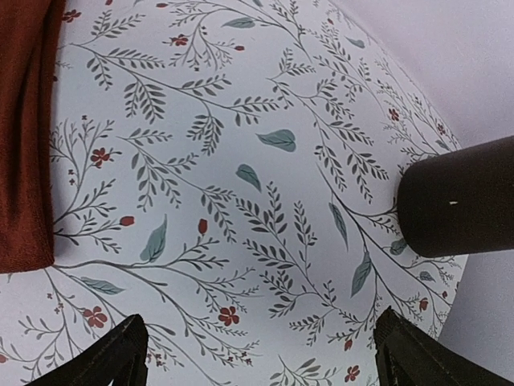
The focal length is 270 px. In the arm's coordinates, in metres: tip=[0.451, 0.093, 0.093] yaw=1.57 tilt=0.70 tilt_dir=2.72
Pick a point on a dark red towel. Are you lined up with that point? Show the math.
Dark red towel: pixel (24, 212)
Where the gripper would land if lowered vertically: (219, 294)
Gap right in the image ~ -0.129 m
Gap up in the image ~ 0.048 m
Image right, in the arm's axes = (cos(yaw), sin(yaw)) = (cos(1.57), sin(1.57)) = (0.001, 1.000)
Image up, in the arm's axes = (-sin(yaw), cos(yaw)) = (-1.000, 0.001)
Move = gap right * image right + gap up * image up = -0.129 * (0.001, 1.000) + 0.048 * (-1.000, 0.001) = (-0.048, -0.129) m
Target = tip + move = (0.451, 0.093) + (-0.048, -0.129) = (0.403, -0.036) m
Length of the move = sqrt((-0.048)**2 + (-0.129)**2) = 0.138 m
Lined up (within 0.02 m)? 0.138 >= 0.02, so no
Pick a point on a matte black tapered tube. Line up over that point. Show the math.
Matte black tapered tube: pixel (455, 196)
Where the gripper would land if lowered vertically: (219, 294)
Gap right in the image ~ 0.161 m
Gap up in the image ~ 0.059 m
Image right, in the arm's axes = (cos(yaw), sin(yaw)) = (cos(1.57), sin(1.57)) = (0.001, 1.000)
Image up, in the arm's axes = (-sin(yaw), cos(yaw)) = (-1.000, 0.001)
Move = gap right * image right + gap up * image up = 0.161 * (0.001, 1.000) + 0.059 * (-1.000, 0.001) = (-0.059, 0.161) m
Target = tip + move = (0.451, 0.093) + (-0.059, 0.161) = (0.392, 0.254) m
Length of the move = sqrt((-0.059)**2 + 0.161**2) = 0.171 m
Lined up before moving (within 0.02 m)? 0.171 >= 0.02, so no
